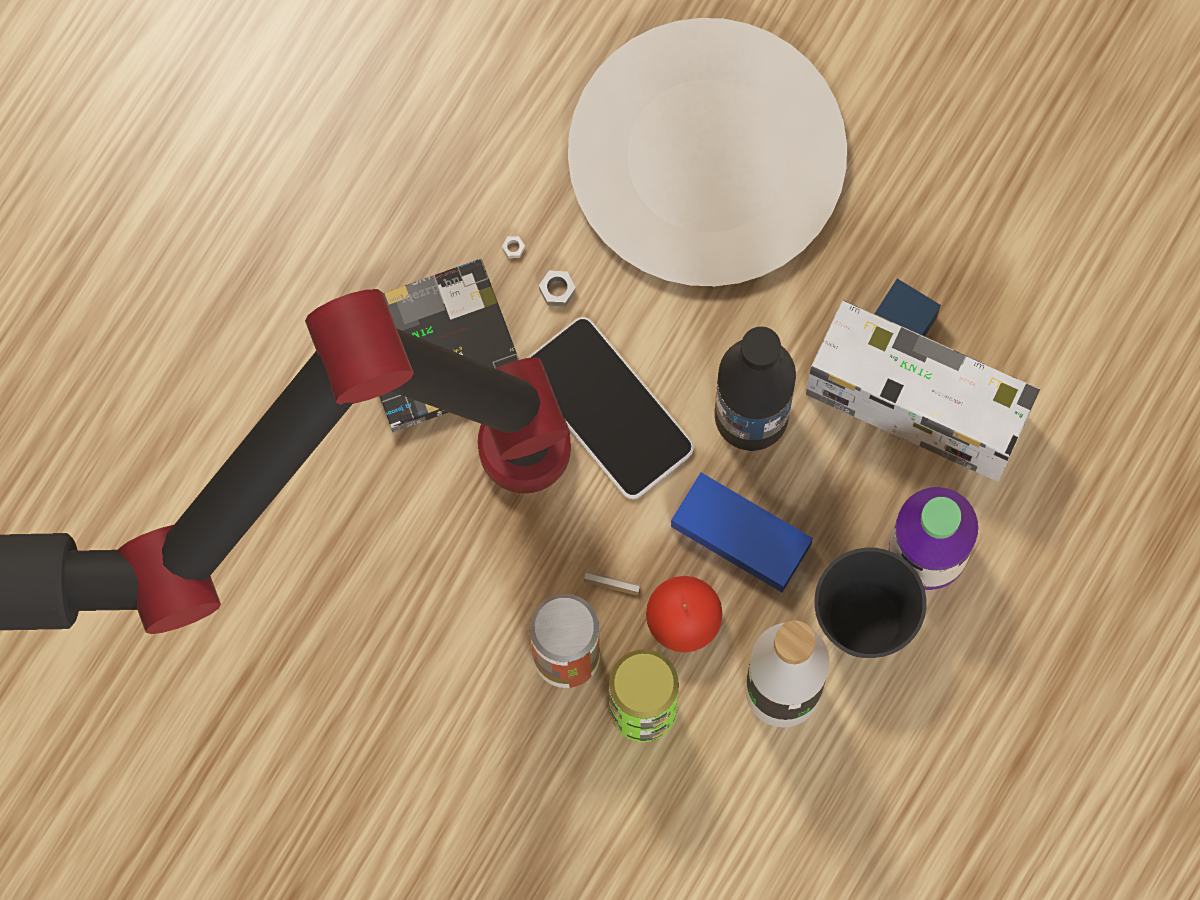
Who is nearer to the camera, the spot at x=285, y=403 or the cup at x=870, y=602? spot at x=285, y=403
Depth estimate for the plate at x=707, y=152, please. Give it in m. 3.36
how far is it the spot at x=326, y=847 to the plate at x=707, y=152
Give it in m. 0.64
